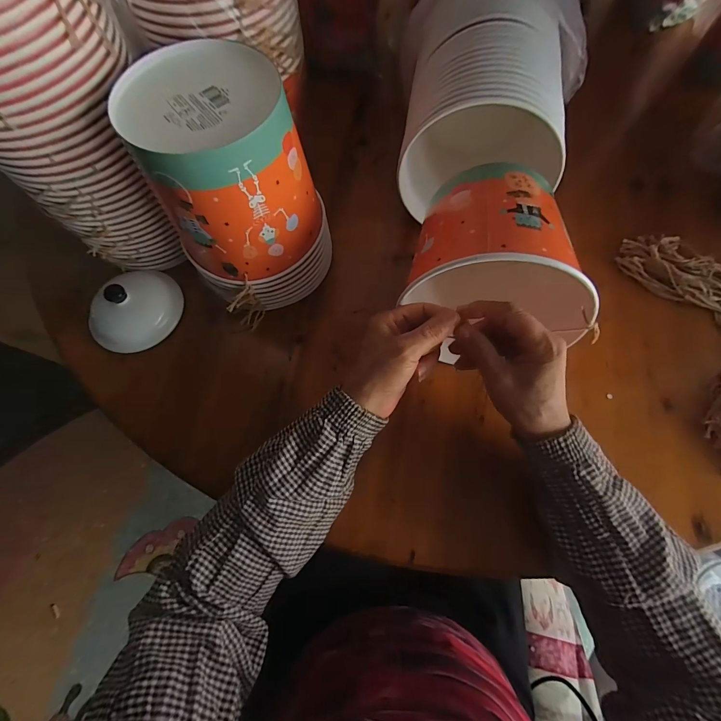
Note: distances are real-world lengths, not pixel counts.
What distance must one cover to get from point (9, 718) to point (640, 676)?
1.44 m

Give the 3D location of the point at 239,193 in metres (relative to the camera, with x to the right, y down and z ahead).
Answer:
(-0.096, -0.132, 0.261)

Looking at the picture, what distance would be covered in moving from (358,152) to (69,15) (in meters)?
0.33

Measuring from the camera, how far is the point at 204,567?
0.844 ft

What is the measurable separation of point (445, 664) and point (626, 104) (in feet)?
2.88

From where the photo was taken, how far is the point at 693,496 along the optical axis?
1.047 feet

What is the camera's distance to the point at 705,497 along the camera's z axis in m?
0.32

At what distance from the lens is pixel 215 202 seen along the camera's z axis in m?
0.26

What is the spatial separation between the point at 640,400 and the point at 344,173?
18.32 inches

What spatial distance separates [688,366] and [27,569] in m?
1.53

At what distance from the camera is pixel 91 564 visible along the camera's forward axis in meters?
1.04

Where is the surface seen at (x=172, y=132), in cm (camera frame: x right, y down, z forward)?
(-14.1, -17.0, 24.6)

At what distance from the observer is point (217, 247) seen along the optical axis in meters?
0.31

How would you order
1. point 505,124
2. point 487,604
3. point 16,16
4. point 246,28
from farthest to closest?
point 487,604, point 505,124, point 246,28, point 16,16

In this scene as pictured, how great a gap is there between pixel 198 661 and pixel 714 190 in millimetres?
744

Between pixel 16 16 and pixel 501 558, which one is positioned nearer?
pixel 16 16

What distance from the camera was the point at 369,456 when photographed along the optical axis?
33.7cm

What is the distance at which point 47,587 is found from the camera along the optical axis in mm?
943

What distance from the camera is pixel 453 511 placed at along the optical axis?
328mm

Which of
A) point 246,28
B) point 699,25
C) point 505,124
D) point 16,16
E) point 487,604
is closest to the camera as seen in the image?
point 16,16

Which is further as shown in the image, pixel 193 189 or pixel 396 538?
pixel 396 538

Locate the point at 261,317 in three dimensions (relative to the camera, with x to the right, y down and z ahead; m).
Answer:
(-0.119, -0.052, 0.399)

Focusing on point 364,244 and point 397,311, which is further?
point 364,244
